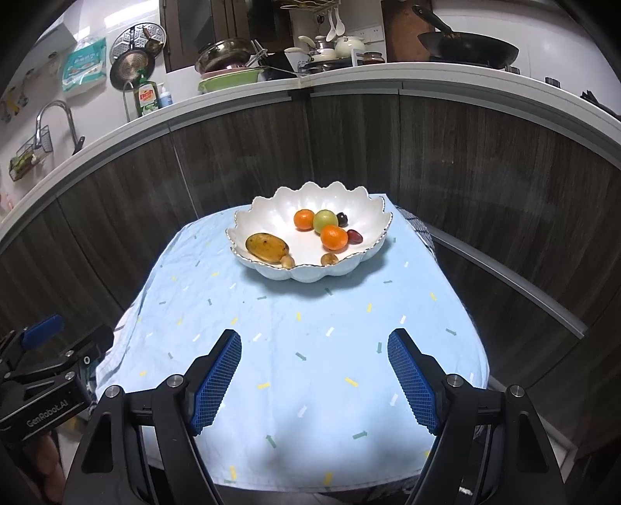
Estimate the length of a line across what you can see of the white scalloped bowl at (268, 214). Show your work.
Actual span ≈ 26.7 cm
Edge pixels: (231, 247), (392, 216)
Span in the image = sqrt((392 - 231)^2 + (247 - 216)^2) = 164 px
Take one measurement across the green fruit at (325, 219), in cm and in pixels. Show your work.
Actual span ≈ 4.5 cm
Edge pixels: (313, 225), (335, 215)
Span in the image = sqrt((335 - 313)^2 + (225 - 215)^2) = 24 px
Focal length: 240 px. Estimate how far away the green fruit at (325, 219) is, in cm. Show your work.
Depth = focal length * actual span / span in the image = 240 * 4.5 / 24 = 45.0 cm
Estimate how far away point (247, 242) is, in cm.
39.1
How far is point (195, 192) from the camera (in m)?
0.625
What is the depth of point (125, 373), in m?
0.254
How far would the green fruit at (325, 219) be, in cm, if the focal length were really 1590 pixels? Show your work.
Depth = focal length * actual span / span in the image = 1590 * 4.5 / 24 = 298.1 cm
